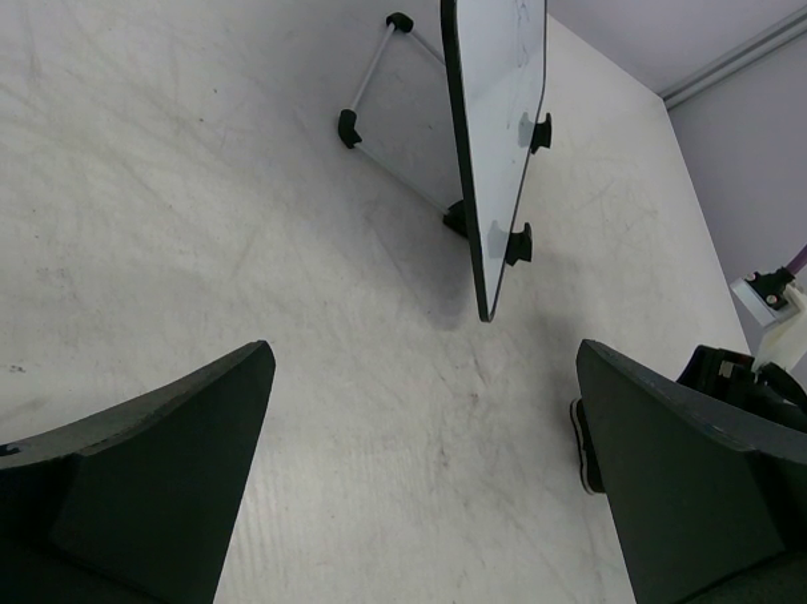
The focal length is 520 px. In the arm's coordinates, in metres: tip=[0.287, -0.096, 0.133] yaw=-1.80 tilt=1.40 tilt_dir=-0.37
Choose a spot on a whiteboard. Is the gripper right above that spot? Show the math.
Whiteboard: pixel (493, 4)
Spot straight below the gripper: (247, 426)
Gap right in the picture ≈ 0.039 m
Gap up in the picture ≈ 0.188 m
Picture right, in the arm's axes = (cos(yaw), sin(yaw)) = (cos(-1.80), sin(-1.80)) = (-0.227, -0.974)
Picture up, in the arm's axes = (-sin(yaw), cos(yaw)) = (0.974, -0.227)
Move = gap right × picture right + gap up × picture up = 0.039 × (-0.227, -0.974) + 0.188 × (0.974, -0.227) = (0.174, -0.081) m
Goal = tip + move = (0.287, -0.096) + (0.174, -0.081) = (0.461, -0.177) m
Length of the move = √(0.174² + (-0.081)²) = 0.192 m
Lined up (within 0.02 m)? 0.192 ≥ 0.02, so no
